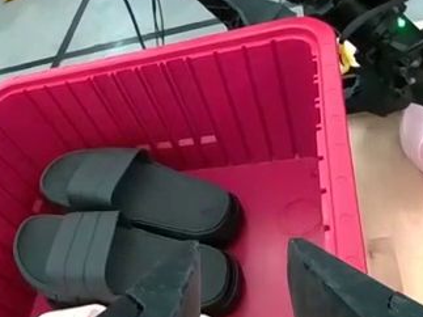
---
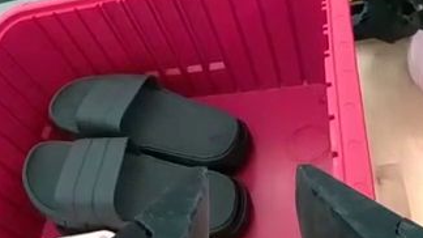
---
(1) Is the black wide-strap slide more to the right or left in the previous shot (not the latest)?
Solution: Left.
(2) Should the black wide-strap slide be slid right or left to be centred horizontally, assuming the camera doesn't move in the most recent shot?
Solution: Right.
